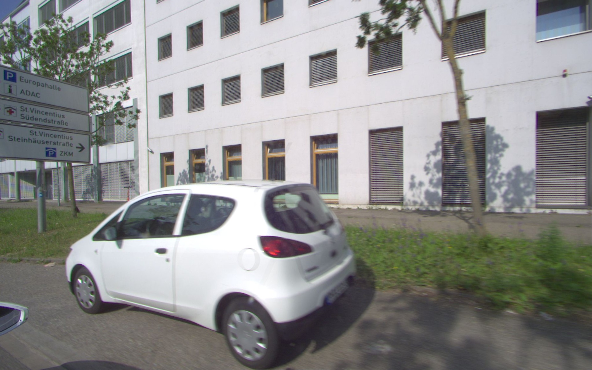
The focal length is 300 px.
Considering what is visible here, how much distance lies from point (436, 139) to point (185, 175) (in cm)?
1373

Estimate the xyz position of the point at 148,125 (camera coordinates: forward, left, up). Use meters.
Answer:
(19.83, 9.72, 4.11)

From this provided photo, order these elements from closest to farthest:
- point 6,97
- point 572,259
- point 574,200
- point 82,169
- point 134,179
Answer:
1. point 572,259
2. point 6,97
3. point 574,200
4. point 134,179
5. point 82,169

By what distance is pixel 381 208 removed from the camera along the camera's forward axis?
39.5 feet

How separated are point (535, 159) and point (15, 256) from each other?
14.3 m

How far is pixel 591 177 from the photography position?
9.27 metres

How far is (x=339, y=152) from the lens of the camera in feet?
42.8

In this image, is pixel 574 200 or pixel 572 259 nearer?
pixel 572 259

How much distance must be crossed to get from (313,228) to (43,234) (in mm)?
9102

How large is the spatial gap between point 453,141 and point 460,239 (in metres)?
6.61

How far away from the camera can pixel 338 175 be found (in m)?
12.9

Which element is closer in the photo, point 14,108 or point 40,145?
point 14,108

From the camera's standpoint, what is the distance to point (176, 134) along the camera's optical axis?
60.4ft

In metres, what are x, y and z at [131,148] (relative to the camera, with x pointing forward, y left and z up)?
(21.05, 11.45, 2.82)

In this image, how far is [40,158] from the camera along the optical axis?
9284 mm

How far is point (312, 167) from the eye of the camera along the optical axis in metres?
13.8

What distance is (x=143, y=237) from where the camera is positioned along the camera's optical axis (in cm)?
313

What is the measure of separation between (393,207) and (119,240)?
1025cm

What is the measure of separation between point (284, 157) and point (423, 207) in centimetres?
694

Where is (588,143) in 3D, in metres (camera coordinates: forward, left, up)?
(9.39, -9.05, 1.40)

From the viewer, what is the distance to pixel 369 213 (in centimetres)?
1101

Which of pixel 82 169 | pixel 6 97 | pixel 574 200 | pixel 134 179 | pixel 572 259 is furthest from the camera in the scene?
pixel 82 169

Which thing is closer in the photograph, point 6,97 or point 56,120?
point 6,97
